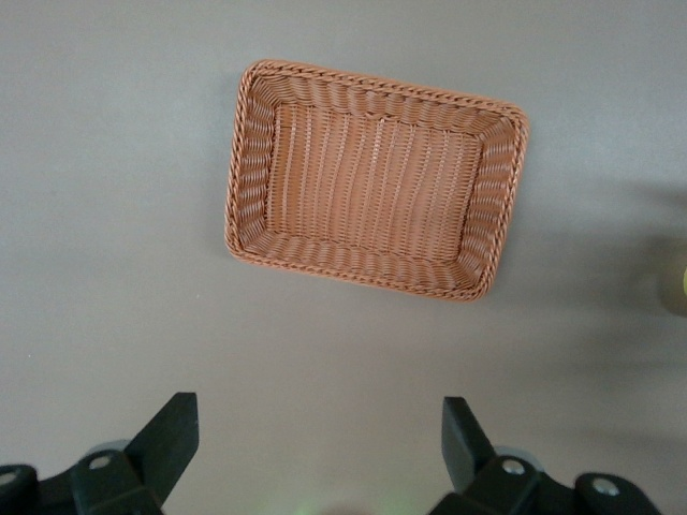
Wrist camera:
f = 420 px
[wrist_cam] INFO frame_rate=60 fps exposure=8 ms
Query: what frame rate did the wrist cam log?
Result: The wrist cam logged a frame rate of 60 fps.
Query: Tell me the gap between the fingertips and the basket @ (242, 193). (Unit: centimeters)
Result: 40.8 centimeters
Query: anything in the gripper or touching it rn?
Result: No, nothing
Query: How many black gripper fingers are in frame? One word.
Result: Two
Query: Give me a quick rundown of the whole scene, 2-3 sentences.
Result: A rectangular, orange-brown woven basket sits empty and slightly tilted on a plain grey surface. Black gripper parts show along the bottom edge. A yellowish-olive object is partly cut off at the right edge, with a soft shadow beside it.
